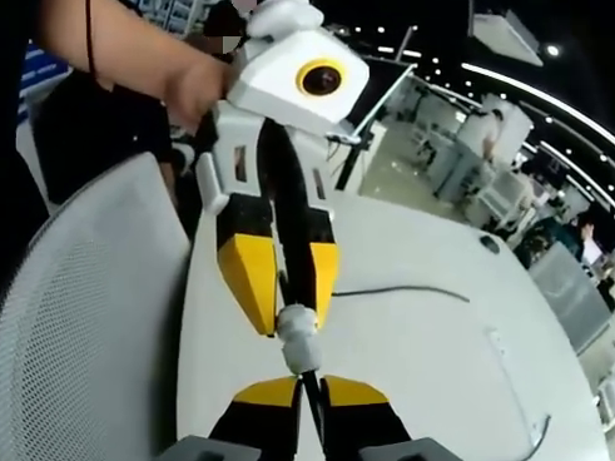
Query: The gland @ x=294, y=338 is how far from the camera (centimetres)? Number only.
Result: 11
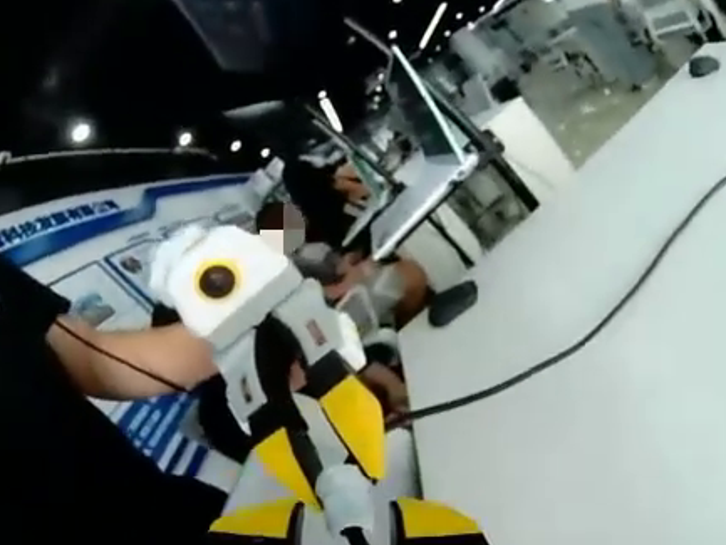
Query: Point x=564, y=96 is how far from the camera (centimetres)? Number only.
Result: 357
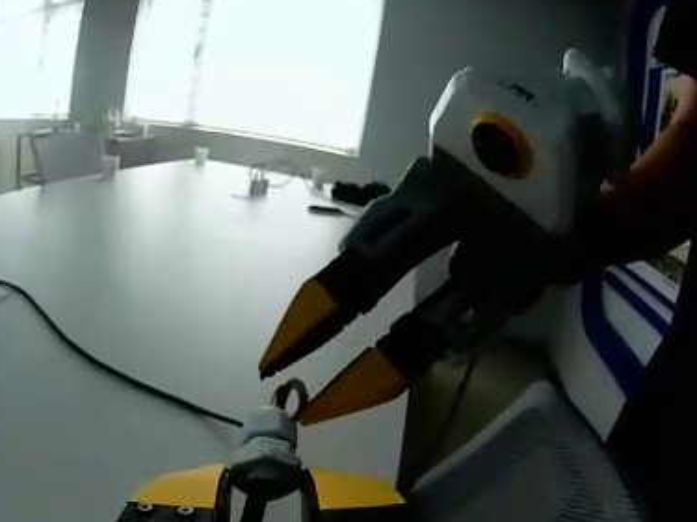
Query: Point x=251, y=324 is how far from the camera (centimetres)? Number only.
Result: 54
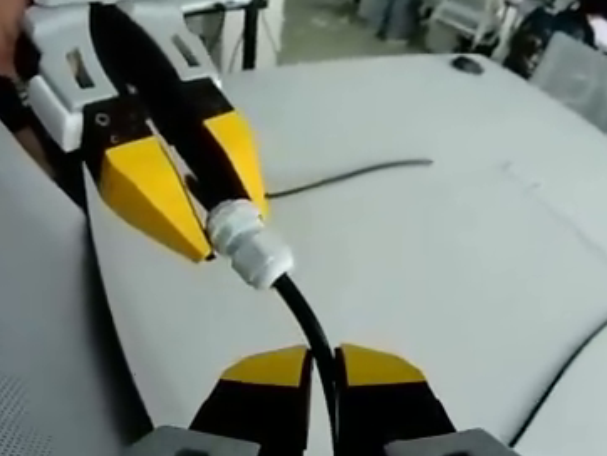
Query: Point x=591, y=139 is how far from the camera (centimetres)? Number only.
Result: 69
